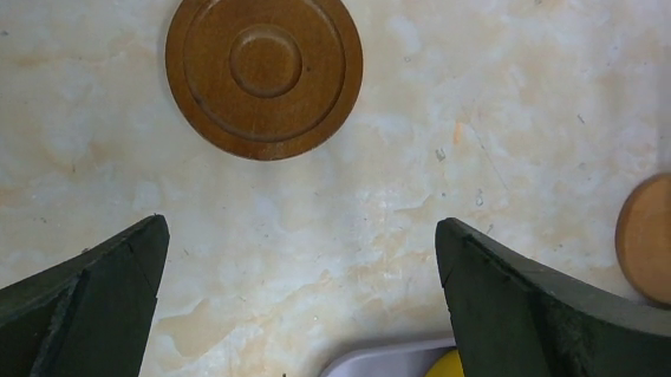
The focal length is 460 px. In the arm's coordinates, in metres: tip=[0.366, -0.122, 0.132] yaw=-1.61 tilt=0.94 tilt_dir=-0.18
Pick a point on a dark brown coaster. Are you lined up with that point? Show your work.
Dark brown coaster: pixel (265, 64)
Going straight down, the gripper lands at: (267, 216)
Offset right in the picture ≈ -0.002 m
Offset up in the picture ≈ 0.085 m
Picture right, in the arm's axes = (cos(yaw), sin(yaw)) = (cos(-1.61), sin(-1.61)) = (-0.039, -0.999)
Picture up, in the arm's axes = (-sin(yaw), cos(yaw)) = (0.999, -0.039)
Move = offset right × picture right + offset up × picture up = -0.002 × (-0.039, -0.999) + 0.085 × (0.999, -0.039) = (0.085, -0.001) m
New position = tip + move = (0.366, -0.122) + (0.085, -0.001) = (0.451, -0.123) m
Length of the move = √(0.085² + (-0.001)²) = 0.085 m
Lined up (within 0.02 m)? 0.085 ≥ 0.02, so no
